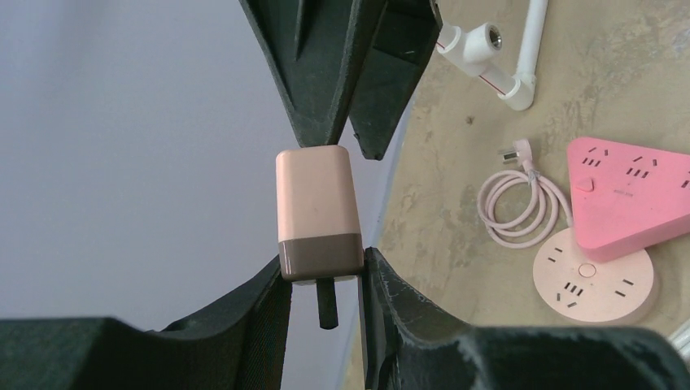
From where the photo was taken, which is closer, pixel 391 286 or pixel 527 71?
pixel 391 286

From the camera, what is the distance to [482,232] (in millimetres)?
492

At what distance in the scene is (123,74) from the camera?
1.603 ft

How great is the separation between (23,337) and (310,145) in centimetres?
10.2

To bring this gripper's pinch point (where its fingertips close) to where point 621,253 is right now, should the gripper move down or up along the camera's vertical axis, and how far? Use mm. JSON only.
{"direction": "down", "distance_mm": 27}

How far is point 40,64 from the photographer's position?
44.5cm

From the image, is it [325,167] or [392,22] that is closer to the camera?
[325,167]

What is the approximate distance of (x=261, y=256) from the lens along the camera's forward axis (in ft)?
1.925

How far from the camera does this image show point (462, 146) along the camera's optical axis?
0.573 metres

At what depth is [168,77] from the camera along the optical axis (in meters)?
0.517

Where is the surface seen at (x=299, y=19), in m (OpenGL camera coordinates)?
(-0.018, 0.062, -0.121)

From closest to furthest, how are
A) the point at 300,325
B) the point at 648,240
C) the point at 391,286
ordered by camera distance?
the point at 391,286
the point at 648,240
the point at 300,325

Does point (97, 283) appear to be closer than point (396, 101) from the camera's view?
No

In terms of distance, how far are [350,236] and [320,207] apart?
0.013 metres

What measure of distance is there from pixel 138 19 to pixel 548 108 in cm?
58.9

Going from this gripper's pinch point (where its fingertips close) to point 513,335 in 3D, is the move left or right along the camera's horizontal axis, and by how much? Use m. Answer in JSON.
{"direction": "right", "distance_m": 0.024}

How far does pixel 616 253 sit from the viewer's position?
0.319 m

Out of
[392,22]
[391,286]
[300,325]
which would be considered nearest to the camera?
[391,286]

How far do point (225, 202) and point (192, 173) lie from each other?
67mm

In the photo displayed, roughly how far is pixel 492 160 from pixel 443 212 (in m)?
0.109

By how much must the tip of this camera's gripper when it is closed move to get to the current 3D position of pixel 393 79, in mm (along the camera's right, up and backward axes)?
(31, 88, -39)

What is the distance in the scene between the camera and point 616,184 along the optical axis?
1.083 ft

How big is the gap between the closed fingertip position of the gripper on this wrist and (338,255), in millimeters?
39

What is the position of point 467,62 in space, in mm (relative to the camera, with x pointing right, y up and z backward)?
(139, 161, -414)

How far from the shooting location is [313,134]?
0.420 feet

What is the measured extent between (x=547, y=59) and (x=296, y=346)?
60.8 cm

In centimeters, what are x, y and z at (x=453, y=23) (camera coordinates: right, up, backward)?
(20.6, 34.8, -69.4)
